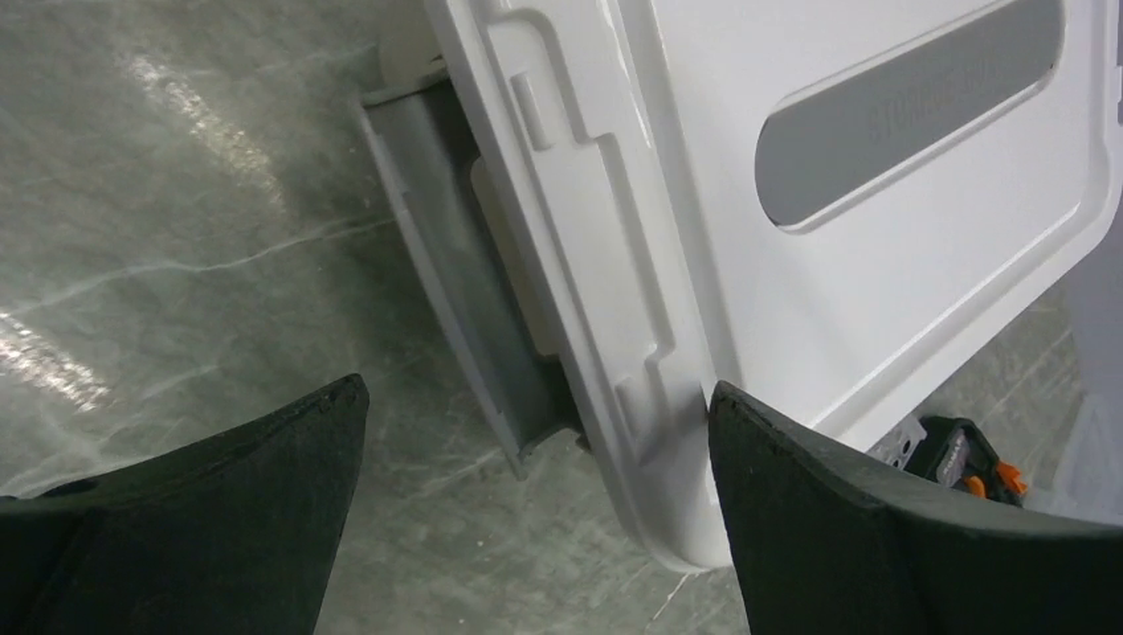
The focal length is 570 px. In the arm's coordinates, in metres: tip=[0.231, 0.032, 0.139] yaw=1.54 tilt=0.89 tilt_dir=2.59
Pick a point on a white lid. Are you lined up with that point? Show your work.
White lid: pixel (930, 162)
Spot straight below the gripper: (536, 387)
Error right in the image ≈ 0.129 m
Error up in the image ≈ 0.064 m
Image right, in the arm's axes = (cos(yaw), sin(yaw)) = (cos(1.54), sin(1.54)) = (0.031, 1.000)
Image up, in the arm's axes = (-sin(yaw), cos(yaw)) = (-1.000, 0.031)
Move = error right * image right + error up * image up = 0.129 * (0.031, 1.000) + 0.064 * (-1.000, 0.031) = (-0.060, 0.131) m
New position = tip + move = (0.231, 0.032) + (-0.060, 0.131) = (0.171, 0.163) m
Length of the move = sqrt((-0.060)^2 + 0.131^2) = 0.144 m
Lined up (within 0.02 m)? 0.144 >= 0.02, so no
